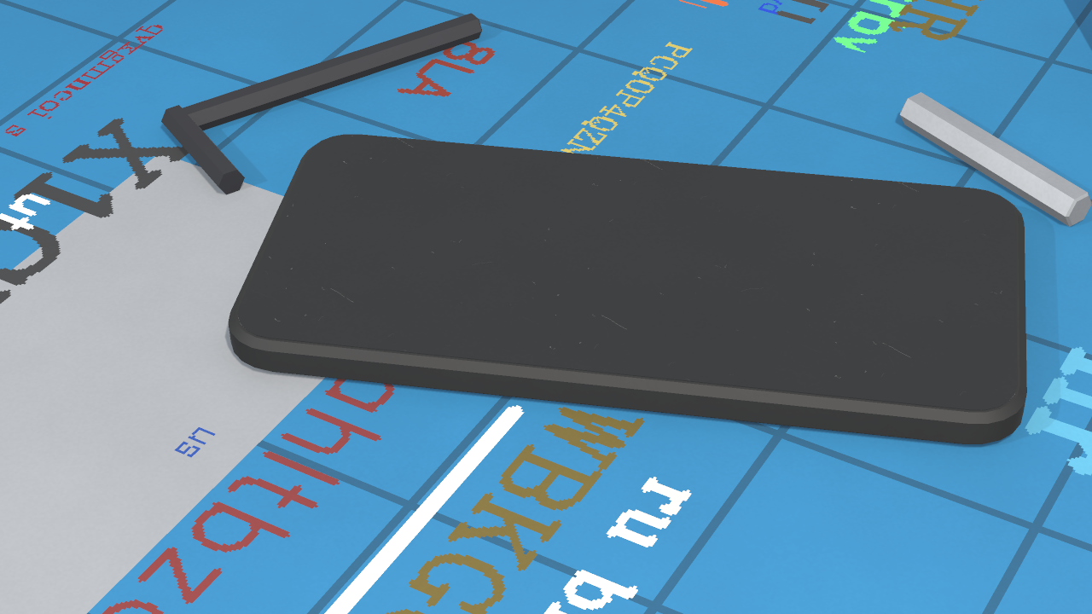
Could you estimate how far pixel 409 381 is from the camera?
0.392m

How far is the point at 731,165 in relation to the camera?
45.2 cm

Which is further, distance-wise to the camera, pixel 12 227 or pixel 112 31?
pixel 112 31

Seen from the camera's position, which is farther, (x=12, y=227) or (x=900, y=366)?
(x=12, y=227)

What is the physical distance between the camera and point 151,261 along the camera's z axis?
1.400ft

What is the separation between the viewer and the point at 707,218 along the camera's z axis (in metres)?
0.422

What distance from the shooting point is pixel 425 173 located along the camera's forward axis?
1.431 feet

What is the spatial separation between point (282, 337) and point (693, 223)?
88 millimetres

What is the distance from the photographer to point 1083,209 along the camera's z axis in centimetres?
43.1

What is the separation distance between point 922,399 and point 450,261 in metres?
0.099

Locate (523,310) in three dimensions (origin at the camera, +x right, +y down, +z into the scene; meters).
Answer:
(-0.004, 0.001, 0.399)

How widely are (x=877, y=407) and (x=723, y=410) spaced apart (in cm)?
2.8

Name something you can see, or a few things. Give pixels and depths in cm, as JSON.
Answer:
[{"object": "phone", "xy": [646, 287], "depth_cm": 40.5}, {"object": "hex key", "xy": [300, 87], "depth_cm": 47.2}]

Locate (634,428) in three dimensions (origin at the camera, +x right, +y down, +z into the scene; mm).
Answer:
(17, 23, 385)

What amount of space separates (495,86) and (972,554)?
0.575ft

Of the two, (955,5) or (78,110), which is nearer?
(78,110)

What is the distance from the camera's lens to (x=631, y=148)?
45.7cm

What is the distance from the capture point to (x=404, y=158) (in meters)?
0.441
